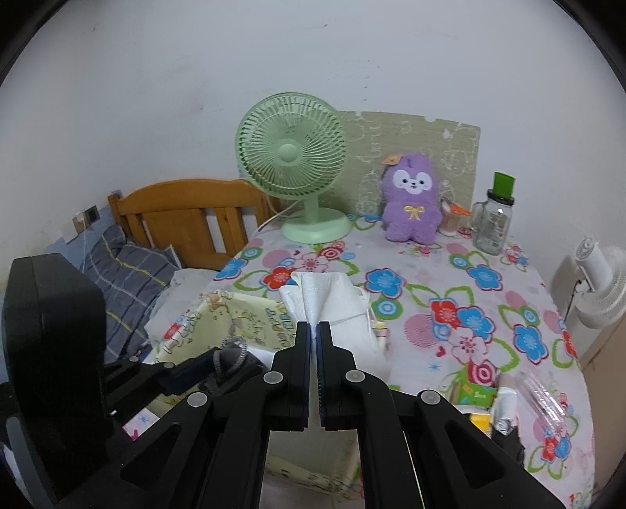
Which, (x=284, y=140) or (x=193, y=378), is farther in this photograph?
(x=284, y=140)

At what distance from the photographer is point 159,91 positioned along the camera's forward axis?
55.3 cm

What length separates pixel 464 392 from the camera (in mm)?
200

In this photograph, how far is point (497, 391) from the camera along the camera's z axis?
18.9 cm

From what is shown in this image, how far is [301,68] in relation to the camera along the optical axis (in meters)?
0.457

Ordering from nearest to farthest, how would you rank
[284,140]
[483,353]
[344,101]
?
[483,353] < [284,140] < [344,101]

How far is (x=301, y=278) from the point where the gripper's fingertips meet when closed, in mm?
35

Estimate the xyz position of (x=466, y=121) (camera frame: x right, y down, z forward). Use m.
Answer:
(0.385, -0.361, 0.420)

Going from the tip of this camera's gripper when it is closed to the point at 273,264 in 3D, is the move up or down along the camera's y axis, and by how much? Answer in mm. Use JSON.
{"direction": "up", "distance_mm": 44}

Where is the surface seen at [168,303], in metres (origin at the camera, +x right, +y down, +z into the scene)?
(-0.353, 0.087, 0.521)

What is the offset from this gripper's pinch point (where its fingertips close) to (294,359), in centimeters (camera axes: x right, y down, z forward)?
(-0.8, 0.0, -3.8)

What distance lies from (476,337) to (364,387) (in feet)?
1.039

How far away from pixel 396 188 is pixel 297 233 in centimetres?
24.8

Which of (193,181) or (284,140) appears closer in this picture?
(284,140)

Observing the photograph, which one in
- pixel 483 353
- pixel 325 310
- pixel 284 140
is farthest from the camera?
pixel 284 140

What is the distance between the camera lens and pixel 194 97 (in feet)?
1.821

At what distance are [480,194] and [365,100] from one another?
388 mm

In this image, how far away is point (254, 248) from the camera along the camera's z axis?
53.7cm

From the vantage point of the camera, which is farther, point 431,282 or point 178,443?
point 431,282

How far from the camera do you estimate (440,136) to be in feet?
1.540

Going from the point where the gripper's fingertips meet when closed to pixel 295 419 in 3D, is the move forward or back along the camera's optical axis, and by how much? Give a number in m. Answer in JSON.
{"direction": "back", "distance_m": 0.063}

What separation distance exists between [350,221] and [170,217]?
27.65 inches

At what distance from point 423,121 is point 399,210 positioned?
0.250 meters

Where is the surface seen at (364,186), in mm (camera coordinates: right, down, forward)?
(142, -218, 612)

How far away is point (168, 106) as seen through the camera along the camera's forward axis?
587mm

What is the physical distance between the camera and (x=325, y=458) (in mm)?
182

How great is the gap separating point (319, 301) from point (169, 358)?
6.79 inches
